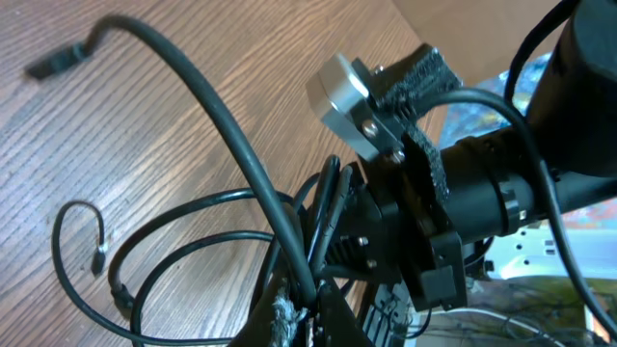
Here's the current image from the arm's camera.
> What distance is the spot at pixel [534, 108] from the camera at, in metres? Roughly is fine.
0.14 metres
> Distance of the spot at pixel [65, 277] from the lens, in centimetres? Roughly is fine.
28 centimetres
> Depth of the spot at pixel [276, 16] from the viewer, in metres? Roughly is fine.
0.51 metres
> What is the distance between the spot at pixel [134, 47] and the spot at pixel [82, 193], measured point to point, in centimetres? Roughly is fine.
18 centimetres
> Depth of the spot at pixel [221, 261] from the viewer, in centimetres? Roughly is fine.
37 centimetres
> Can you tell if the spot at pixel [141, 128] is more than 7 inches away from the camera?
yes
